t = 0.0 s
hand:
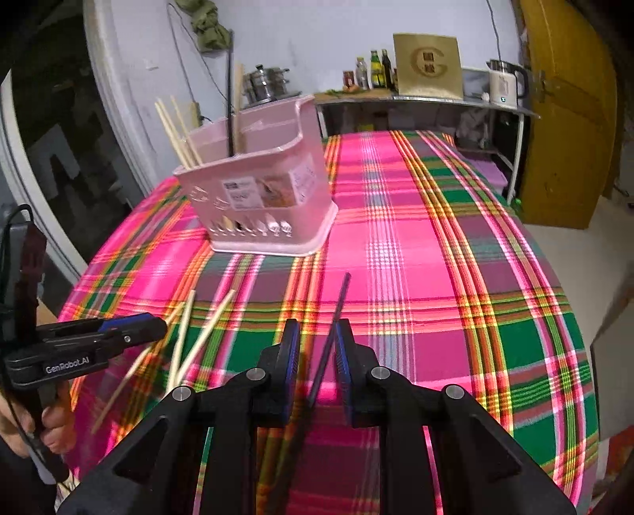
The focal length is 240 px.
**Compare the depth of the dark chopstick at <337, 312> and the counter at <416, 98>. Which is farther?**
counter

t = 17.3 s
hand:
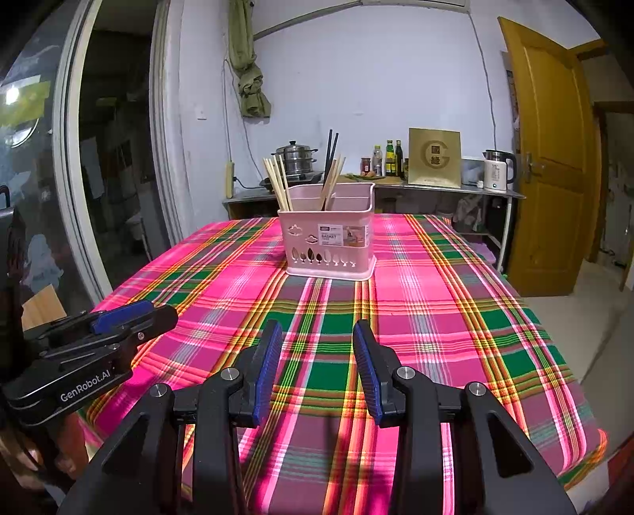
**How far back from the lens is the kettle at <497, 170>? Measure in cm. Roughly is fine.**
96

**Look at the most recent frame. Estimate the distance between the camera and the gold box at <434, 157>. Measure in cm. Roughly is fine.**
106

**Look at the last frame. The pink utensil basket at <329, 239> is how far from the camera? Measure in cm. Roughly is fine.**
37

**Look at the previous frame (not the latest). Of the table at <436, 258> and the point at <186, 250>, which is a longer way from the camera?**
point at <186, 250>

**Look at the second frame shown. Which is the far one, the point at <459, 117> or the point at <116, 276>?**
point at <116, 276>

